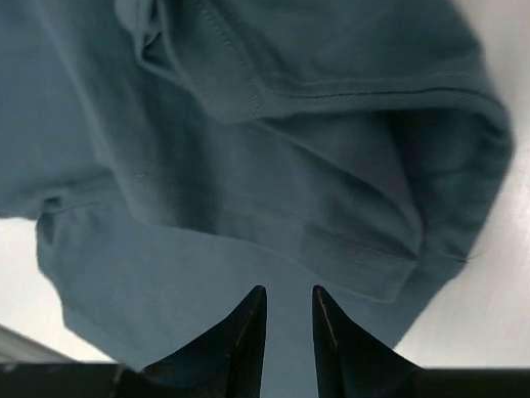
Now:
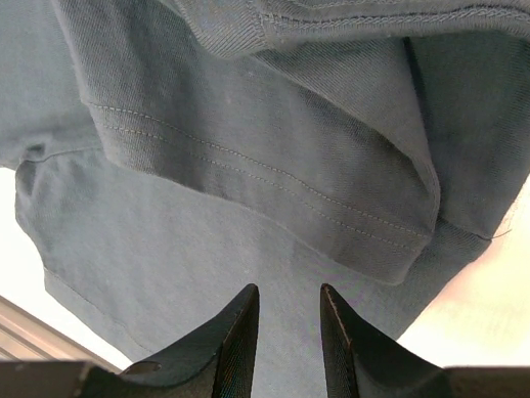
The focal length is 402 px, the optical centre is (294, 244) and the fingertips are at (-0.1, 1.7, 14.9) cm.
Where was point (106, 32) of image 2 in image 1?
[127, 110]
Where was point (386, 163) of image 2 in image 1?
[374, 205]
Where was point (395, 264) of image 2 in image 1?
[388, 284]
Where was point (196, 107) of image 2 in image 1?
[207, 165]
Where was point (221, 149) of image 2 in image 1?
[230, 197]
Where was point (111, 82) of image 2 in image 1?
[134, 153]
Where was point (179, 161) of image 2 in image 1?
[196, 213]
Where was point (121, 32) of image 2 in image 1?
[138, 108]
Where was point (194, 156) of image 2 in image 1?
[208, 205]
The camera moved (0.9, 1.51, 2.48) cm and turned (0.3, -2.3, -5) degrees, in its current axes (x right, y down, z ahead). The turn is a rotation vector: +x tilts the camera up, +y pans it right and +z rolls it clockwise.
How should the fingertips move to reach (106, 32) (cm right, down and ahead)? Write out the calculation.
Same point in image 1: (127, 110)
Lens distortion: small
Corrected for the turn = (127, 110) rotated by (-0.3, 2.3, 5) degrees = (158, 101)
Parallax in y = 101 - 32 = 69 px
Pixels from centre = 101 - 244 = -143 px
Depth = (focal length * move down - pixels from centre * move ahead) / parallax = (402 * 1.51 - (-143) * 2.48) / 69 = (607.02 - (-354.64)) / 69 = 961.66 / 69 = 13.9 cm
Right of the camera ~ -6.6 cm
Down from the camera ~ -7.5 cm
From the fingertips = (right, down, depth) - fingertips = (-6.6, -7.5, 13.9) - (-0.1, 1.7, 14.9) = (-6.5, -9.2, -1.0) cm
Between the fingers? no
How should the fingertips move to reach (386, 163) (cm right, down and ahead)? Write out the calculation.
Same point in image 1: (374, 205)
Lens distortion: small
Corrected for the turn = (374, 205) rotated by (-0.3, 2.3, 5) degrees = (394, 215)
Parallax in y = 215 - 163 = 52 px
Pixels from centre = 215 - 244 = -29 px
Depth = (focal length * move down - pixels from centre * move ahead) / parallax = (402 * 1.51 - (-29) * 2.48) / 52 = (607.02 - (-71.92)) / 52 = 678.94 / 52 = 13.1 cm
Right of the camera = (x - centre x) * depth / focal length = (386 - 294) * 13.1 / 402 = 3.0 cm
Down from the camera = (y - centre y) * depth / focal length = (163 - 244) * 13.1 / 402 = -2.6 cm
From the fingertips = (right, down, depth) - fingertips = (3.0, -2.6, 13.1) - (-0.1, 1.7, 14.9) = (3.1, -4.3, -1.8) cm
Between the fingers? no
